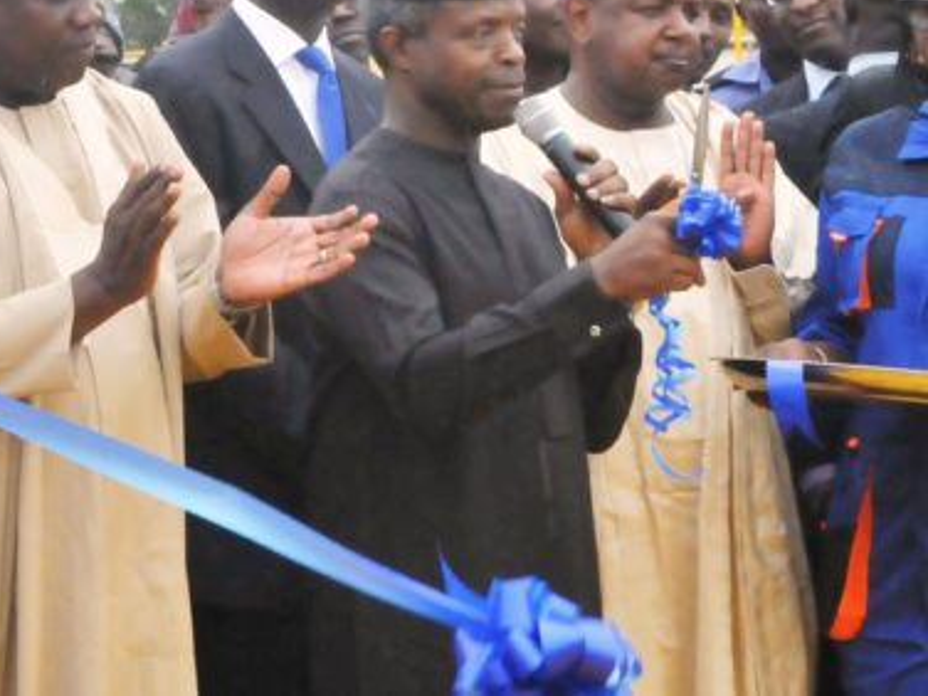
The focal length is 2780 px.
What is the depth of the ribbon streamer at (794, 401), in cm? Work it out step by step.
Edge pixels: (793, 360), (809, 443)
Real size ≈ 18.2 cm
Size in pixels = sqrt((809 - 793)^2 + (443 - 360)^2) = 85 px
Depth = focal length * real size / size in pixels = 2780 * 18.2 / 85 = 595.2 cm
